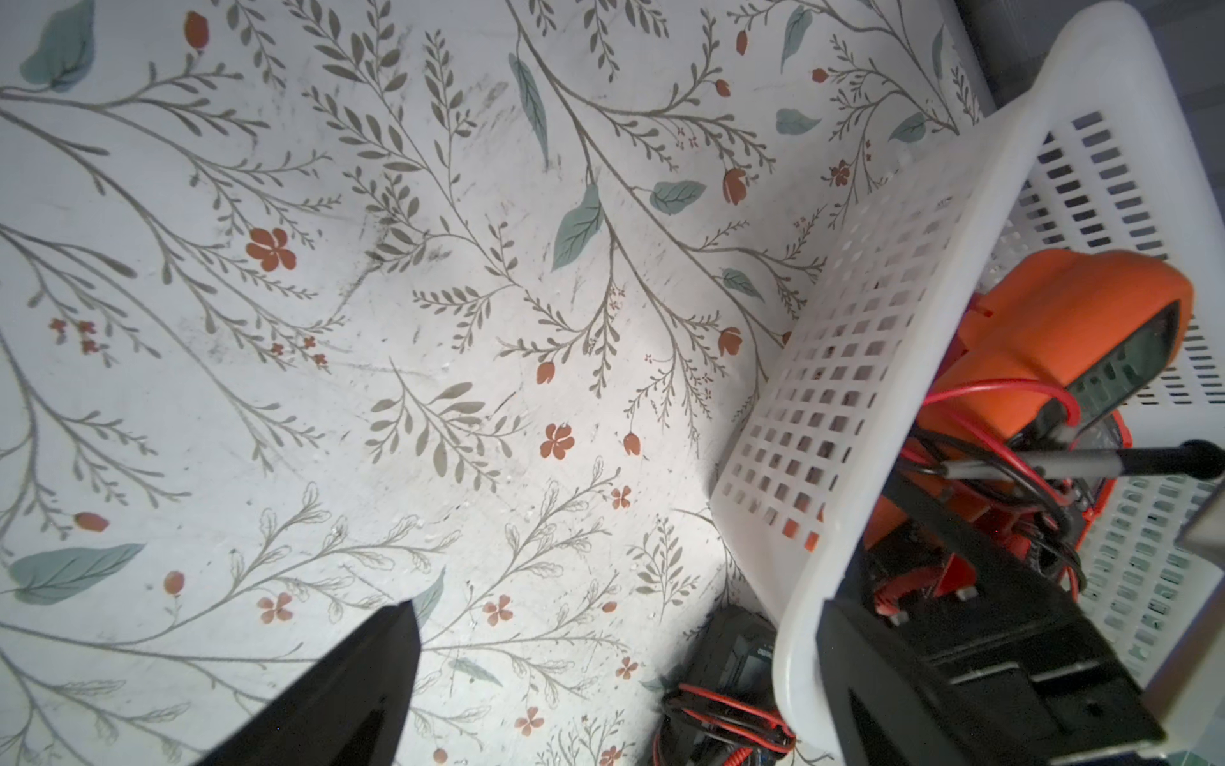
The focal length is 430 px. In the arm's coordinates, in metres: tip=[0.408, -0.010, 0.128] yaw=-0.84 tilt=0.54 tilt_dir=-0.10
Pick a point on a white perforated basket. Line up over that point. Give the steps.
White perforated basket: pixel (1078, 171)
Where the gripper would land: (513, 474)
Gap right in the picture ≈ 0.238 m
Gap up in the picture ≈ 0.126 m
Picture right, in the arm's axes = (cos(yaw), sin(yaw)) = (cos(-0.84), sin(-0.84)) = (0.667, -0.745)
Picture up, in the arm's axes = (-sin(yaw), cos(yaw)) = (0.745, 0.667)
Move = gap right × picture right + gap up × picture up = 0.238 × (0.667, -0.745) + 0.126 × (0.745, 0.667) = (0.253, -0.093) m
Target = tip + move = (0.408, -0.010) + (0.253, -0.093) = (0.661, -0.103) m
Length of the move = √(0.253² + (-0.093)²) = 0.270 m
Lined up before the move (within 0.02 m)? 0.270 ≥ 0.02, so no
